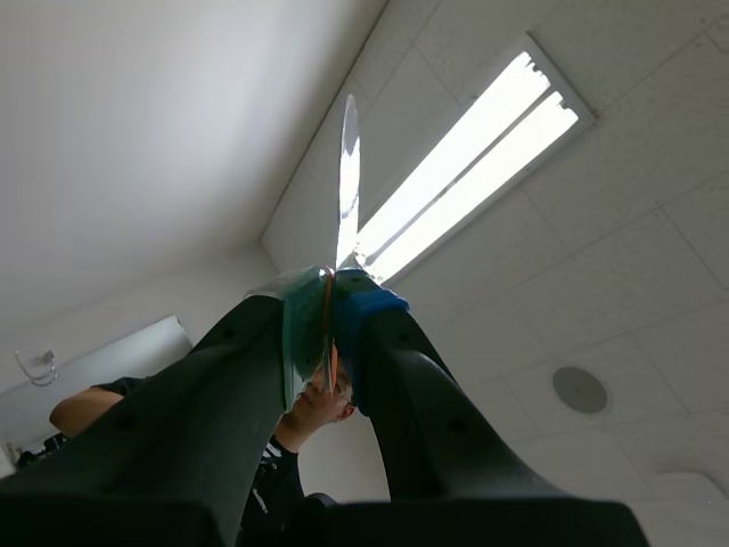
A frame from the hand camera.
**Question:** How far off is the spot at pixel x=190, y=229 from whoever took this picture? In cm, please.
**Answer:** 215.4

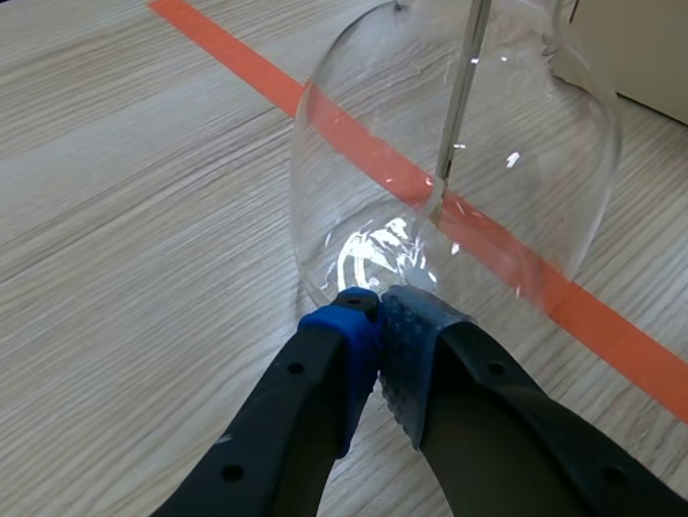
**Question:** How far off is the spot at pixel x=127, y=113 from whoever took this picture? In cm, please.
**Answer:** 25.6

